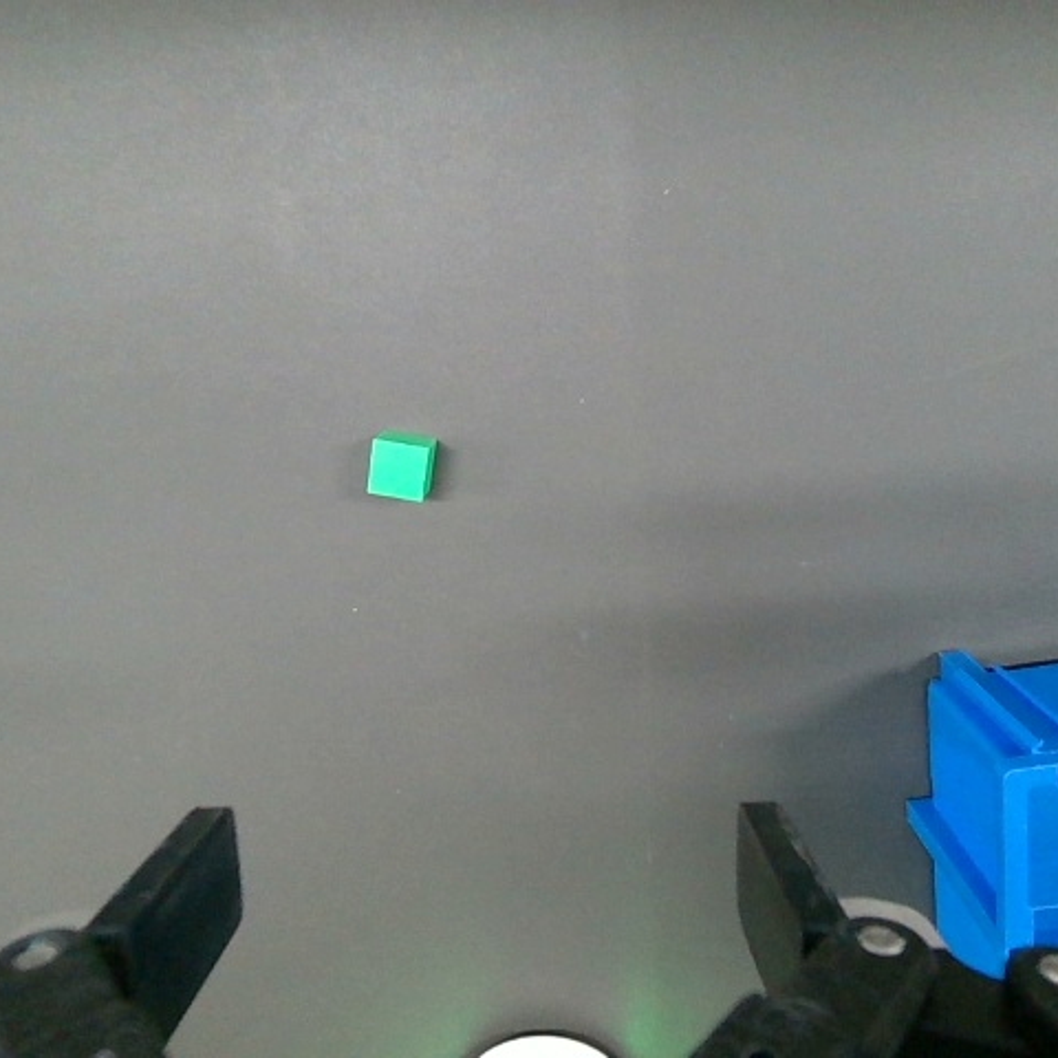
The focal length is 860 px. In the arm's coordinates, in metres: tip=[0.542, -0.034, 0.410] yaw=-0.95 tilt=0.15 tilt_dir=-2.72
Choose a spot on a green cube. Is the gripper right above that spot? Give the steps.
Green cube: at (402, 457)
Where the gripper would land: (548, 483)
Offset right in the picture ~ -0.089 m
Offset up in the picture ~ 0.025 m
Picture right, in the arm's axes = (cos(yaw), sin(yaw)) = (cos(-0.95), sin(-0.95)) = (0.582, -0.813)
Picture up, in the arm's axes = (-sin(yaw), cos(yaw)) = (0.813, 0.582)
Move = offset right * picture right + offset up * picture up = -0.089 * (0.582, -0.813) + 0.025 * (0.813, 0.582) = (-0.031, 0.087) m
New position = tip + move = (0.542, -0.034) + (-0.031, 0.087) = (0.511, 0.053) m
Length of the move = sqrt((-0.031)**2 + 0.087**2) = 0.092 m
Lined up (within 0.02 m)? 0.092 >= 0.02, so no
